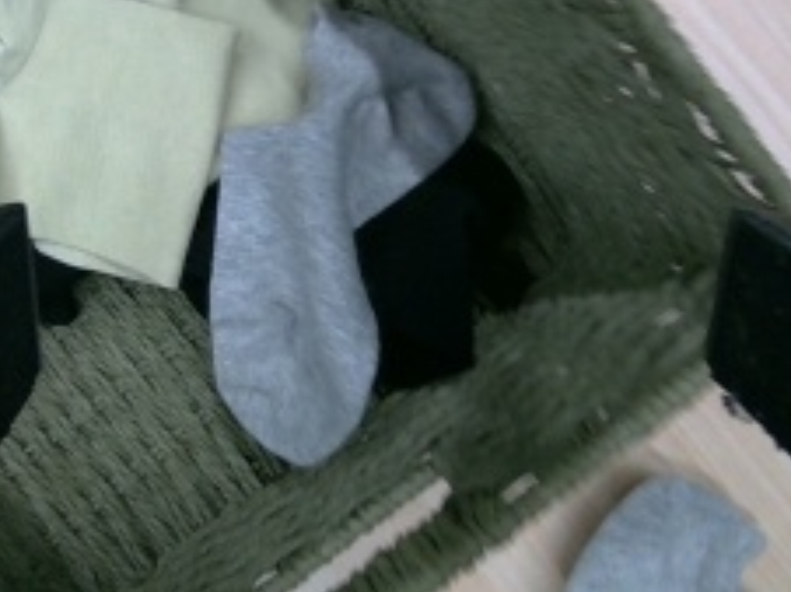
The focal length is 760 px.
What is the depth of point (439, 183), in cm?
23.3
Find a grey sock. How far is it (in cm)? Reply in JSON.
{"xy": [320, 169], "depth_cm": 20.5}
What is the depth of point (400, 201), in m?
0.235
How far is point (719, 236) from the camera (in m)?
0.171
